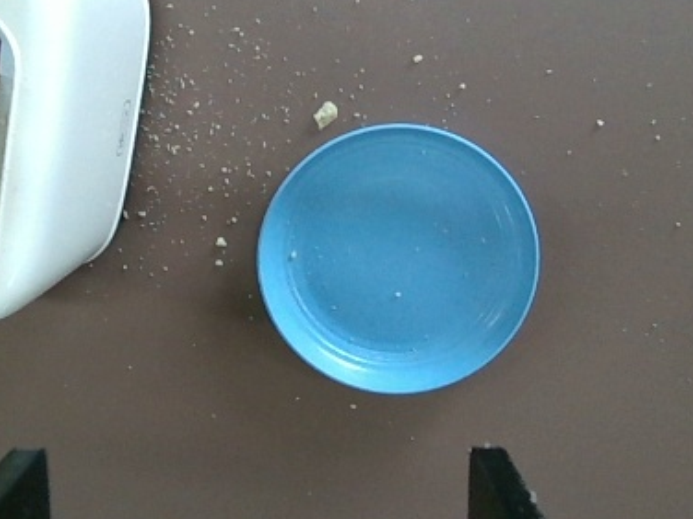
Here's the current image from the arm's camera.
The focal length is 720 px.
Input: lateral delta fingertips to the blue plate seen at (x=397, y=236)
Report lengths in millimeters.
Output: Probably 75 mm right.
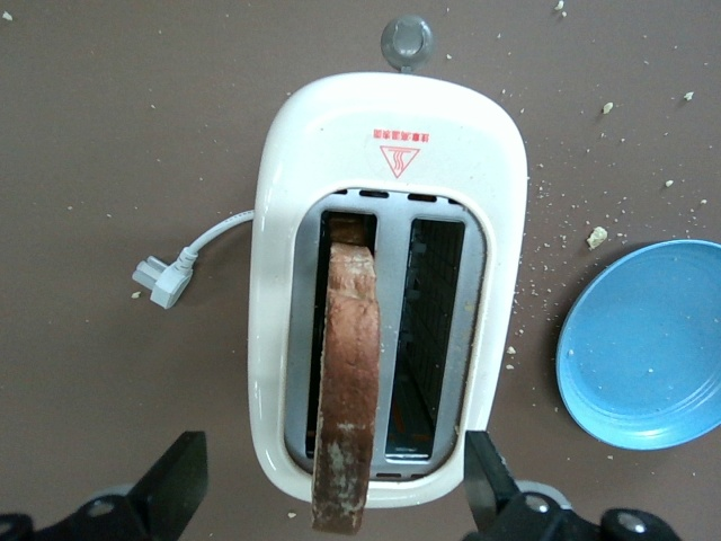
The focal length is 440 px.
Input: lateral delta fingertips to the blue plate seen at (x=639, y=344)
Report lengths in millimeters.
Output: Probably 262 mm right.
